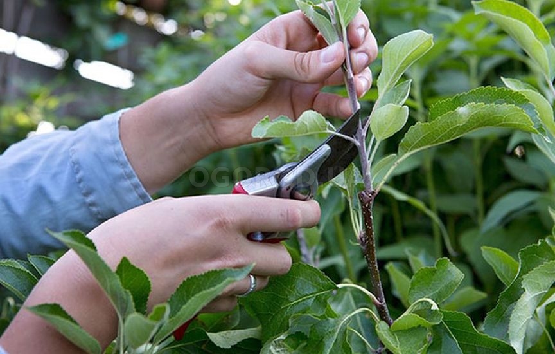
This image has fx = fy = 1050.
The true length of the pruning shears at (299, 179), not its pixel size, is 0.209 m.
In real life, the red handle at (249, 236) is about 0.119 m long.
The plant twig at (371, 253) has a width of 0.008 m.
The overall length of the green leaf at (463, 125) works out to 0.089 m.
